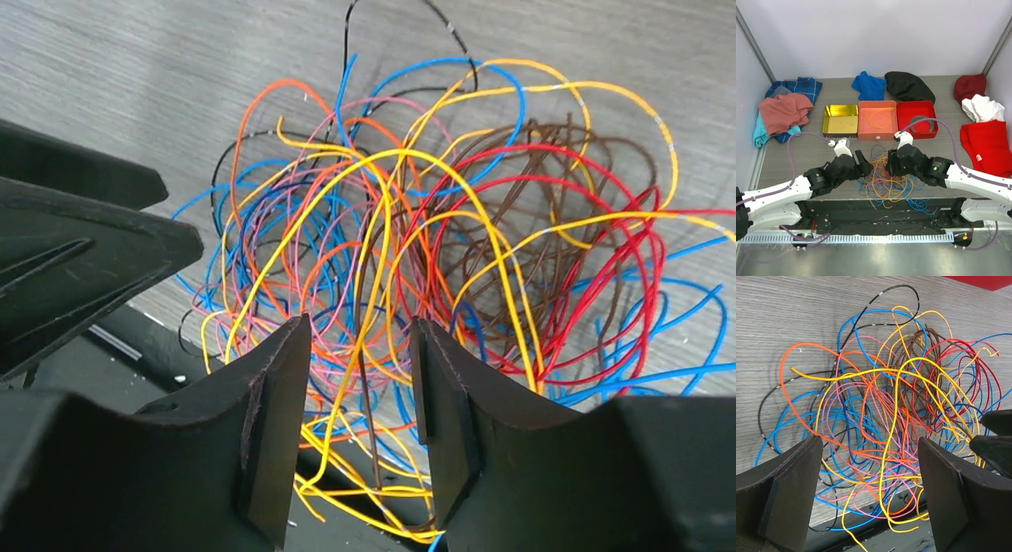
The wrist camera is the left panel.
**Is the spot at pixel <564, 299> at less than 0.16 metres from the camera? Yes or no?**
no

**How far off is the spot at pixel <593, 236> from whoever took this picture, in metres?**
Roughly 0.217 metres.

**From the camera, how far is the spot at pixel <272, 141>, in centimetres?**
It's about 27.3 centimetres away.

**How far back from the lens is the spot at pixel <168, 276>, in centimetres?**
Maybe 16.0 centimetres.

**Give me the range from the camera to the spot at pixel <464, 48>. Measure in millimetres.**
235 millimetres, roughly.

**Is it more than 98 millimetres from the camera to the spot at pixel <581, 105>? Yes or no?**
yes

